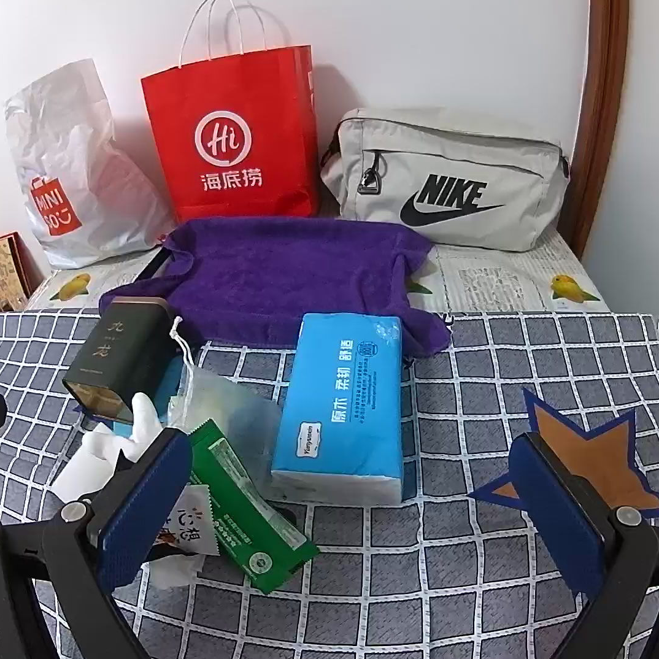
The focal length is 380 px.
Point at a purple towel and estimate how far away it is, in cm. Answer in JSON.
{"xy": [244, 279], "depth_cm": 47.0}
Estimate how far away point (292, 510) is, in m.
0.263
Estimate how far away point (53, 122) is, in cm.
34.3
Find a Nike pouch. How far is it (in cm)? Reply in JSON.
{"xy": [459, 177], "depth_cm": 46.9}
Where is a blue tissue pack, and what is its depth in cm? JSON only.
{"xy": [340, 453], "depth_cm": 24.2}
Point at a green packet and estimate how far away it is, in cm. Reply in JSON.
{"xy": [265, 545], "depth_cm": 23.1}
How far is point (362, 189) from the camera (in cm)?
50.0
